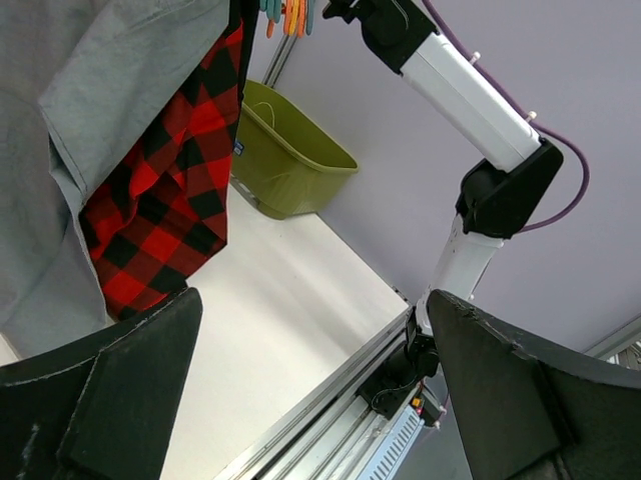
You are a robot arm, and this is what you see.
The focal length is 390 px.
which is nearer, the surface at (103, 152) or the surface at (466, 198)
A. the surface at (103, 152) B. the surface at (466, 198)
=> A.
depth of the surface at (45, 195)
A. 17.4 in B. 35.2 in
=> A.
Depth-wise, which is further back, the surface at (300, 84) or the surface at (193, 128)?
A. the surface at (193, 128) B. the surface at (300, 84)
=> B.
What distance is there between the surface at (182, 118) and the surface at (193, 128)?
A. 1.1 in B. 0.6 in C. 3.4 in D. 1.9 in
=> B.
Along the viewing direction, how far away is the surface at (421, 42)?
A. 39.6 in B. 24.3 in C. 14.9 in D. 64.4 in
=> C.
